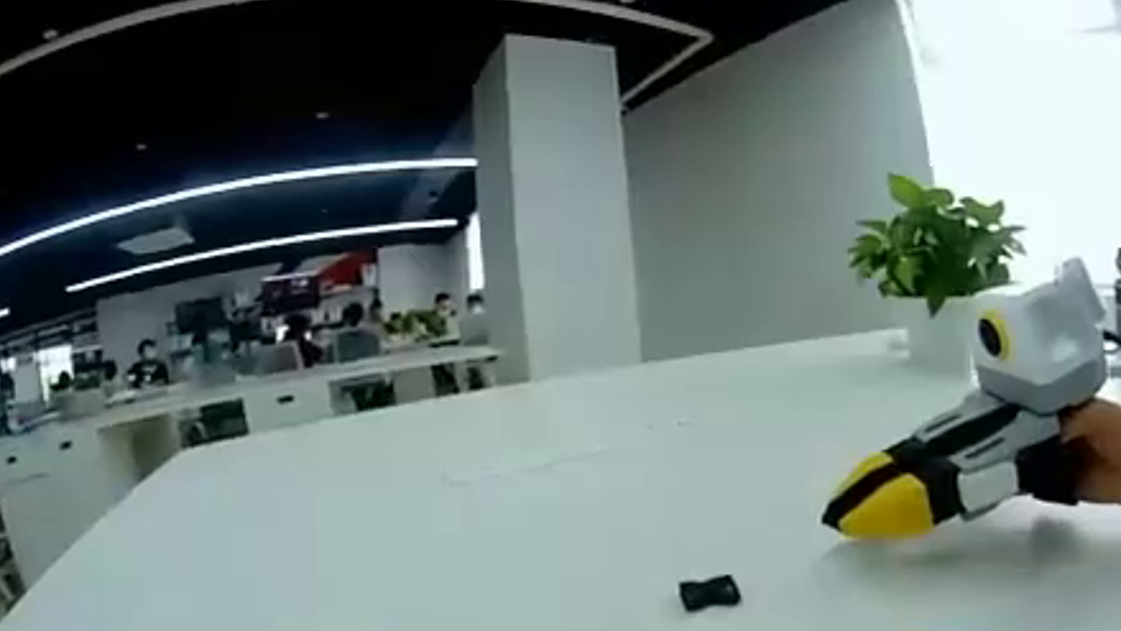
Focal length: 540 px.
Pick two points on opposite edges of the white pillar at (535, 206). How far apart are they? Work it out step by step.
True size ≈ 98.2 cm
Endpoints: (480, 211), (626, 199)
Size in pixels = √((626 − 480)² + (211 − 199)²) = 146 px
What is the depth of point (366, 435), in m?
0.706
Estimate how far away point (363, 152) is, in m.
4.086
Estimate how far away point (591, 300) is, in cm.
344.1
